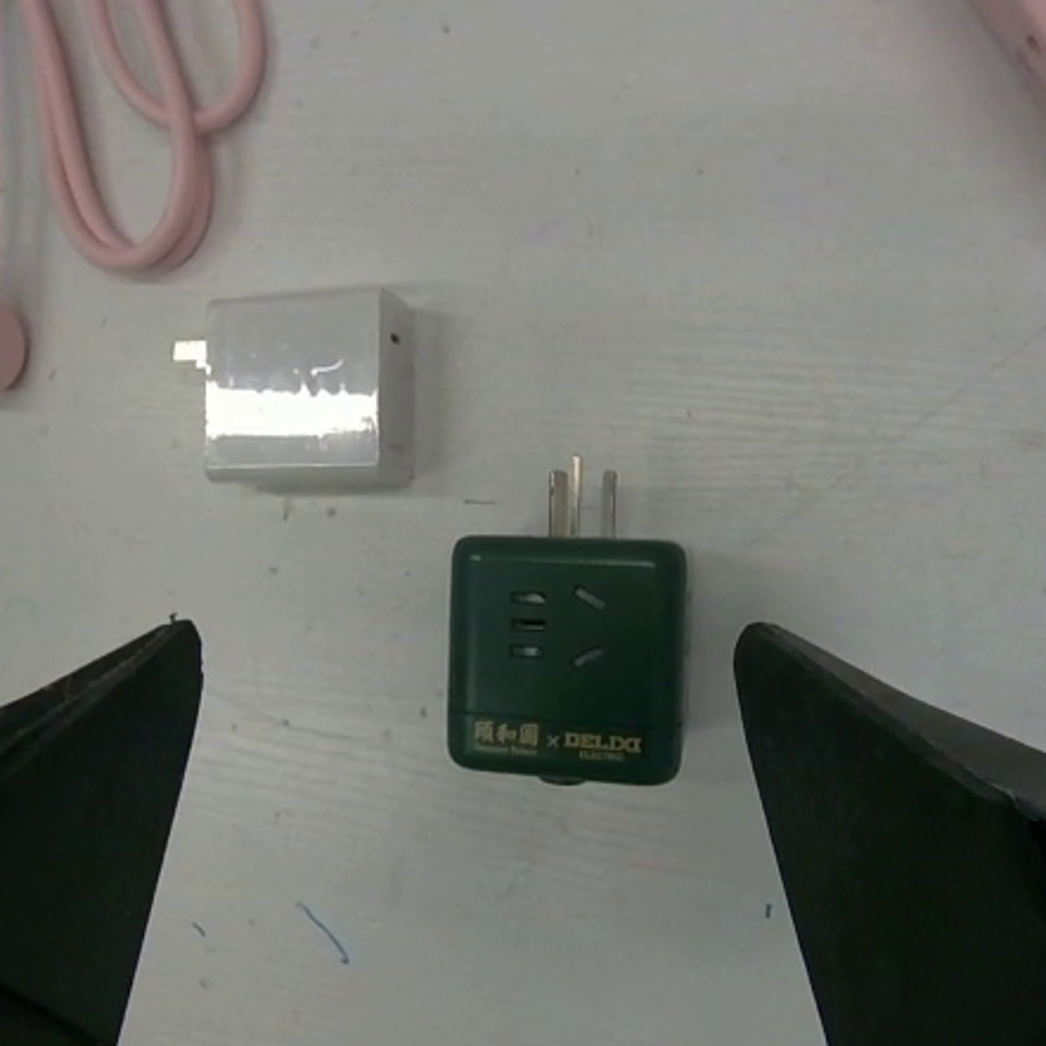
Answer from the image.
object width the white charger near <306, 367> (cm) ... 5.9
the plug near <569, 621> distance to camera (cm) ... 21.6
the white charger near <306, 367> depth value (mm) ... 264
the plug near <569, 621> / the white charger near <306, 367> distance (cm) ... 10.8
